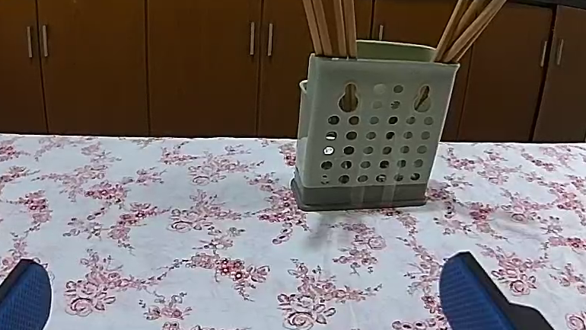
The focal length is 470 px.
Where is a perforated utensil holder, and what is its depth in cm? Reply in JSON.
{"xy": [371, 116], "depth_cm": 39.0}
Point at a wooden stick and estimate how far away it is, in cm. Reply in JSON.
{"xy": [485, 17], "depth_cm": 34.3}
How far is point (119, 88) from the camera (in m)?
1.568
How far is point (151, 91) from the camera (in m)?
1.582
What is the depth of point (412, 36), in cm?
156.8
